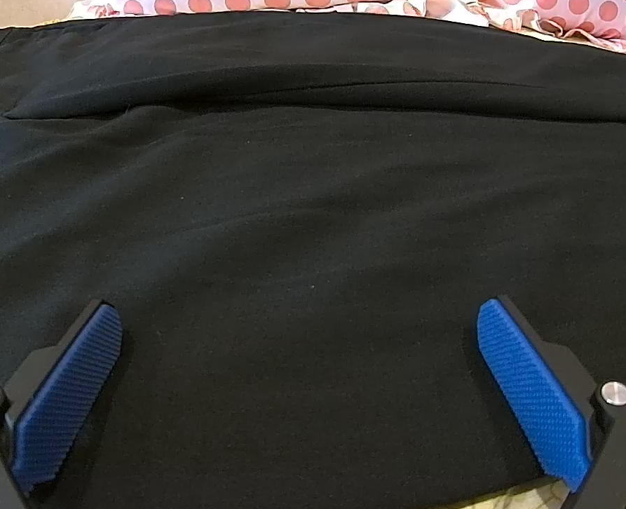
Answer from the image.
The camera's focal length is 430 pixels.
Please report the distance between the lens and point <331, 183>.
approximately 0.160 metres
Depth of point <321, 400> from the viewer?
approximately 0.099 metres
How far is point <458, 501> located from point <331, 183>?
approximately 0.117 metres
